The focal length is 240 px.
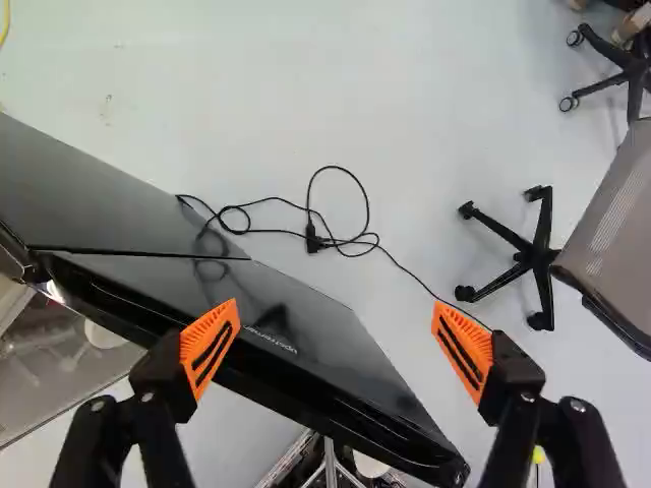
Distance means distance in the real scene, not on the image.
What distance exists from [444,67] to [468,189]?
59.9cm

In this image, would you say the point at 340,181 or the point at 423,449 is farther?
the point at 340,181

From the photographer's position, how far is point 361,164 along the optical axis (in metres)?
1.09

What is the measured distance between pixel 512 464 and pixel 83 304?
32.5 cm

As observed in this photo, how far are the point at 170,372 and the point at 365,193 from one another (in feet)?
3.43

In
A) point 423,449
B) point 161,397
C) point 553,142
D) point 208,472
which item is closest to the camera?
point 161,397

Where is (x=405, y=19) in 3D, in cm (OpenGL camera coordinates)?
(33.8, 111.7, -113.8)

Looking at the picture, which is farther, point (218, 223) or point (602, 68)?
point (602, 68)

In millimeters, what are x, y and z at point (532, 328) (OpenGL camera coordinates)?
(910, -347, -1104)

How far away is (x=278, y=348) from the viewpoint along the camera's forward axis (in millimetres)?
275

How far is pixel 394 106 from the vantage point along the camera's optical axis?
1.11 meters

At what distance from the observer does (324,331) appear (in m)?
0.45

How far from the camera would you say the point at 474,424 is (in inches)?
42.43

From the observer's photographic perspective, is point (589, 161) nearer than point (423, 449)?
No

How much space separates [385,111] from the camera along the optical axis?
1.11 metres

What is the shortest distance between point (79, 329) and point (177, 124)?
0.85 m

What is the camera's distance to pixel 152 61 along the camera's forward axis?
1.02m

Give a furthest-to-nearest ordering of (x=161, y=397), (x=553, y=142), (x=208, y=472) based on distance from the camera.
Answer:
(x=553, y=142)
(x=208, y=472)
(x=161, y=397)

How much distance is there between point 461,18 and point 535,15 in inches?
17.53

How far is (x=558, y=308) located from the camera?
3.746 ft

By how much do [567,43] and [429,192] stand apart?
46.11 inches

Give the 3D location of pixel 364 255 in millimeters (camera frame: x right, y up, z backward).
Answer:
(132, -10, -1070)

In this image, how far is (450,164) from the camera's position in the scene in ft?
3.69
